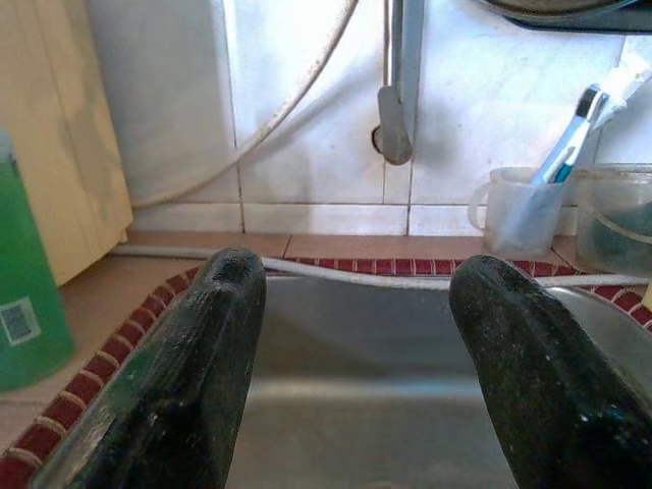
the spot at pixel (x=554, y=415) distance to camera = 6.2 centimetres.
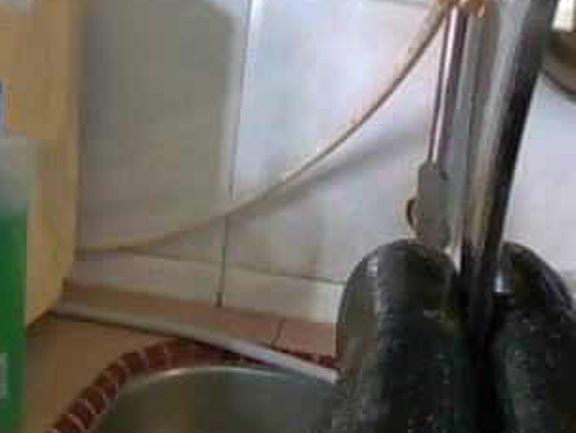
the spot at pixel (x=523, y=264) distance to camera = 8.6 centimetres.
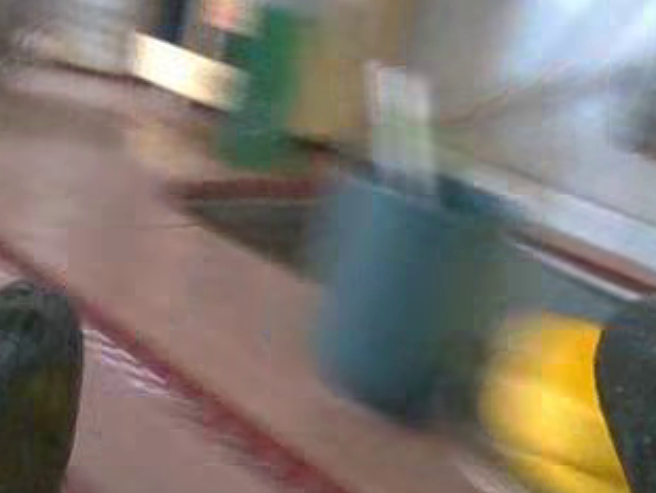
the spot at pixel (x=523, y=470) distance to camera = 27.2 centimetres.
